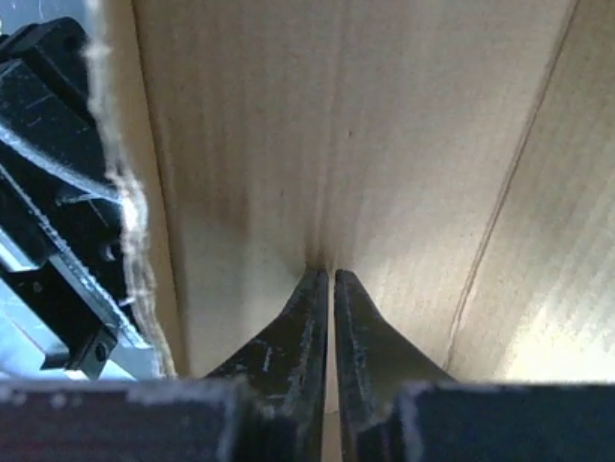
Q1. Can you tell me which is farther away, the spot at (319, 303) or the spot at (14, 74)?
A) the spot at (319, 303) B) the spot at (14, 74)
A1. B

Q2. Quick sanity check: the spot at (266, 217) more than 30 cm out from the camera?
A) Yes B) No
A2. B

Q3. How much distance separates the camera from the spot at (23, 214)?
A) 4 cm B) 6 cm C) 17 cm D) 10 cm
A3. C

Q4. How far would I have to move to get from the spot at (319, 303) to the spot at (340, 286) in a straight line (cm)?
A4. 1 cm

Q5. For this image, determine the depth of the spot at (208, 301).
A) 15 cm B) 22 cm
A5. A

Q6. which is nearer, the spot at (340, 286) or the spot at (24, 288)
A) the spot at (340, 286) B) the spot at (24, 288)
A6. A

